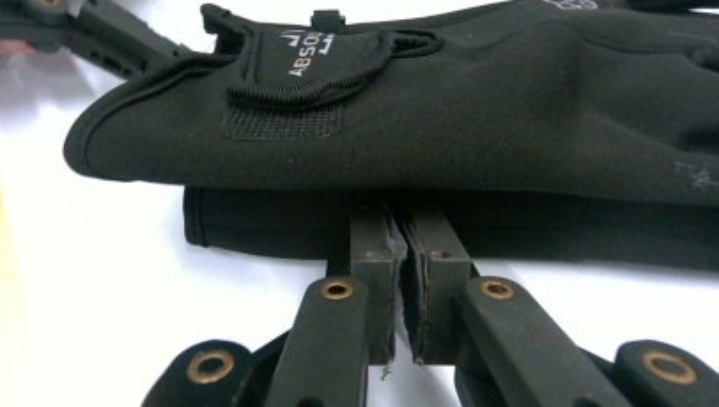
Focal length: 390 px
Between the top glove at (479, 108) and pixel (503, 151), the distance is 1.2 centimeters.
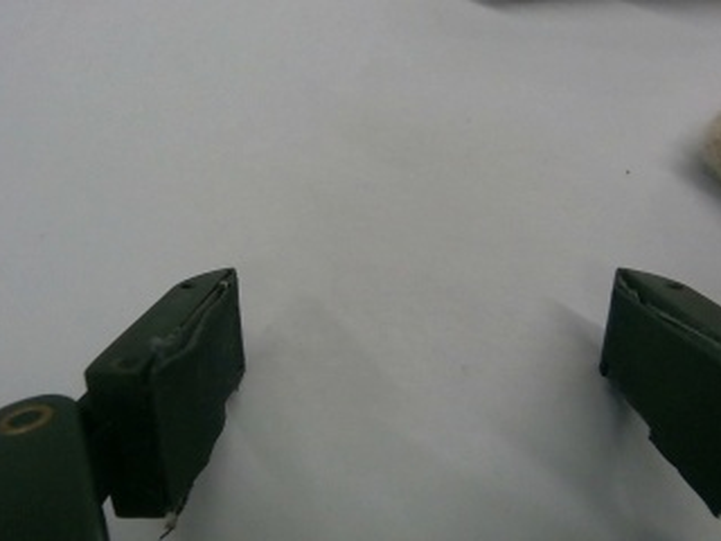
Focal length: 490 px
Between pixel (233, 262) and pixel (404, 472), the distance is 6.1 centimeters.
